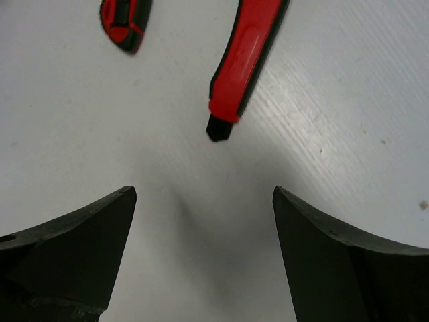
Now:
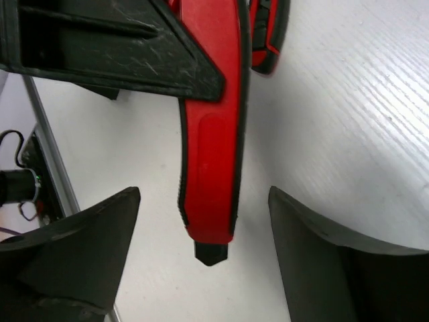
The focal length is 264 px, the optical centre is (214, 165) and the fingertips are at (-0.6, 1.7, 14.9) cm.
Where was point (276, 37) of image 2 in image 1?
[140, 17]
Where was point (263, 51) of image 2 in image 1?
[126, 28]
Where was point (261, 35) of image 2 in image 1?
[124, 11]
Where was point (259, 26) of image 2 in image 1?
[121, 1]
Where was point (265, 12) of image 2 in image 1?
out of view
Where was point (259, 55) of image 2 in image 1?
[121, 31]
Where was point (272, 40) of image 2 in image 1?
[135, 19]
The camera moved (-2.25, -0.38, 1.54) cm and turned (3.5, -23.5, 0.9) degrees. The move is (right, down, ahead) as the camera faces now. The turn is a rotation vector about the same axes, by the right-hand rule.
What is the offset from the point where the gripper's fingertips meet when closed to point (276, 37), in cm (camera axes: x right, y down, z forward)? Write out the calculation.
Same point in image 1: (140, 17)
Lens distortion: small, but the parallax is too slight for a reliable depth
Depth by eye ≈ 21.7 cm
Right of the camera = (x - centre x) · depth / focal length = (276 - 214) · 21.7 / 264 = 5.1 cm
Down from the camera = (y - centre y) · depth / focal length = (37 - 165) · 21.7 / 264 = -10.5 cm
Offset = (right, down, depth) - fingertips = (5.1, -10.5, 21.7) - (-0.6, 1.7, 14.9) = (5.7, -12.2, 6.8) cm
If I closed now, would that point be between the fingertips? no
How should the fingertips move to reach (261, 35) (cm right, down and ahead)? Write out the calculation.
Same point in image 1: (124, 11)
Lens distortion: small, but the parallax is too slight for a reliable depth
Depth by eye ≈ 21.9 cm
Right of the camera = (x - centre x) · depth / focal length = (261 - 214) · 21.9 / 264 = 3.9 cm
Down from the camera = (y - centre y) · depth / focal length = (35 - 165) · 21.9 / 264 = -10.8 cm
Offset = (right, down, depth) - fingertips = (3.9, -10.8, 21.9) - (-0.6, 1.7, 14.9) = (4.5, -12.5, 7.0) cm
If I closed now, would that point be between the fingertips? no
